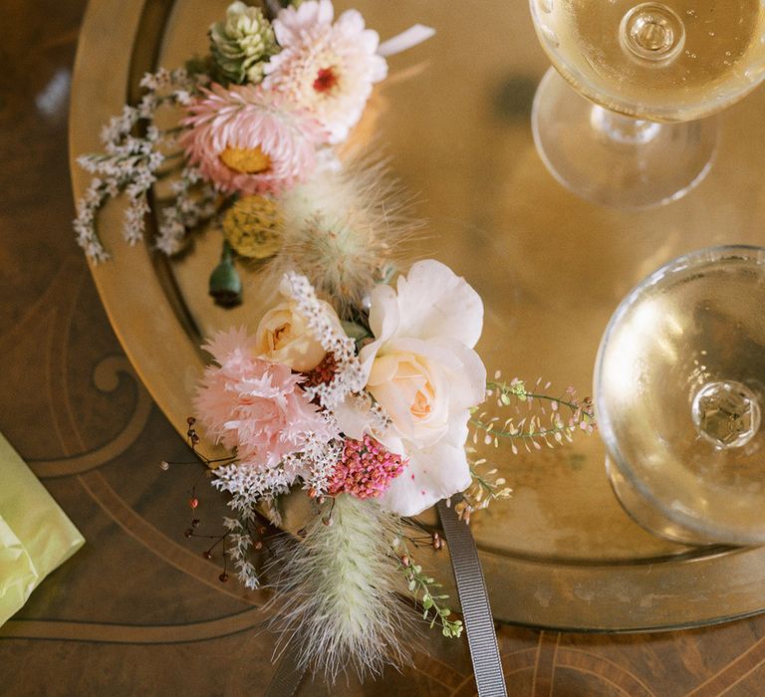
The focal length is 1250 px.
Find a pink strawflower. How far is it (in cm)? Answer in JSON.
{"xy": [253, 137], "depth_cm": 40.7}
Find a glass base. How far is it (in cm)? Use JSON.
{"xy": [618, 149], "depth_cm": 44.6}
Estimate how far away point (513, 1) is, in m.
0.45
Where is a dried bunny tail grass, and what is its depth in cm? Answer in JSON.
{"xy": [343, 592], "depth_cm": 39.1}
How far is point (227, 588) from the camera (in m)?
0.44
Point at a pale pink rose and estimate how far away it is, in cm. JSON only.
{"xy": [422, 381], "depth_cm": 36.2}
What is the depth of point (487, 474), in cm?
42.3
